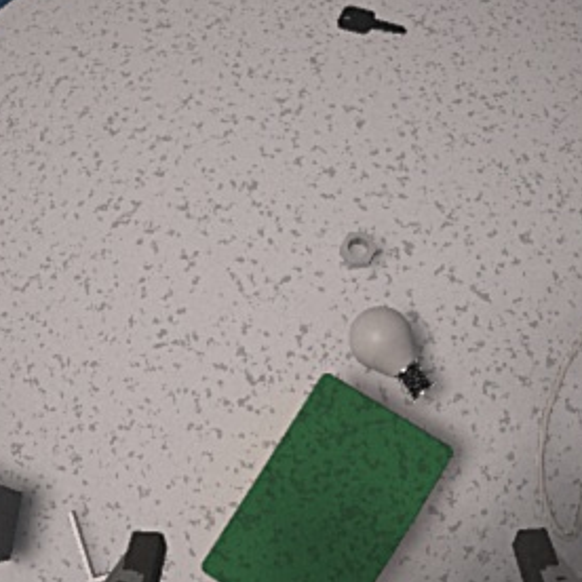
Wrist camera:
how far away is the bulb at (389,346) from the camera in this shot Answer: 24 cm.
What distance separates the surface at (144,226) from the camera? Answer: 29 cm.
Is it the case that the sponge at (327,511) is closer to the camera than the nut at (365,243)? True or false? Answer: True.
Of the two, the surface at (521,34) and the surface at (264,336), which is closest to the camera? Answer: The surface at (264,336).
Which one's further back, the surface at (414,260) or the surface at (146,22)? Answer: The surface at (146,22).
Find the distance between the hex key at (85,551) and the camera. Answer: 24 cm.
